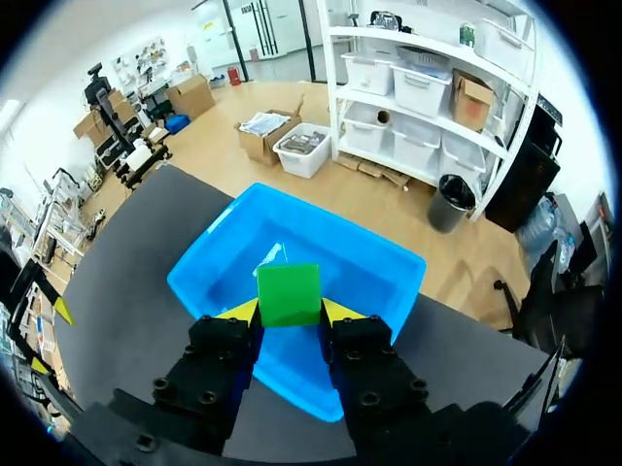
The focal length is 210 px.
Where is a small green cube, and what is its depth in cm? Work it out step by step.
Position in the image: (288, 288)
Edges: (259, 296), (320, 294)
Apparent size = sqrt((320 - 259)^2 + (296 - 294)^2) = 61 px
Physical size: about 3.1 cm
Depth = focal length * physical size / apparent size = 210 * 3.1 / 61 = 10.7 cm
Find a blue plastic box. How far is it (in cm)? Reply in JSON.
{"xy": [370, 276], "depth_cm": 23.5}
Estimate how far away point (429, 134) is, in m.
0.984
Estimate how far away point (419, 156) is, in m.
1.020
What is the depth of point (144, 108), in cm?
208.4
